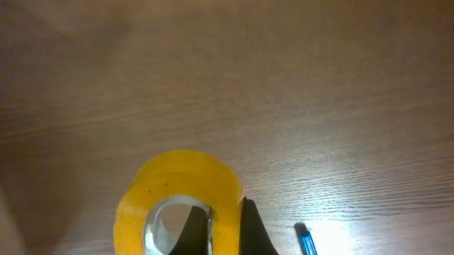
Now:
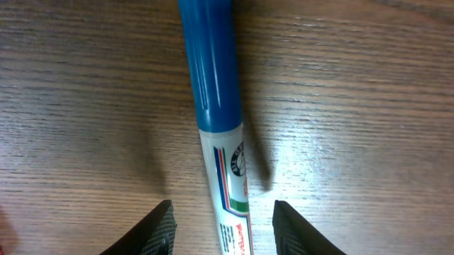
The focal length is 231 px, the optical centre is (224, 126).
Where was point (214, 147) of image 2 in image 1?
out of view
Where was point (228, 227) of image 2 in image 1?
out of view
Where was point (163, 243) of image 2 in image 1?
on the gripper
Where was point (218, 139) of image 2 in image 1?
out of view
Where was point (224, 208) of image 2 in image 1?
out of view
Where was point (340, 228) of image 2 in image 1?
out of view
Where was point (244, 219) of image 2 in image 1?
out of view
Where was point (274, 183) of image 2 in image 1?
out of view
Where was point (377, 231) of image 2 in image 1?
out of view
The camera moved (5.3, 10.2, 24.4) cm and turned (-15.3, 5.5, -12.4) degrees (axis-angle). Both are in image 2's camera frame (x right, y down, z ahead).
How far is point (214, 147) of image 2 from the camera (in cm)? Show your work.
In image 1: out of view, so can't triangulate
Depth by eye ≈ 7.6 cm
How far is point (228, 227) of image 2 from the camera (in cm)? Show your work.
In image 1: out of view, so can't triangulate
Depth by eye ≈ 9.4 cm
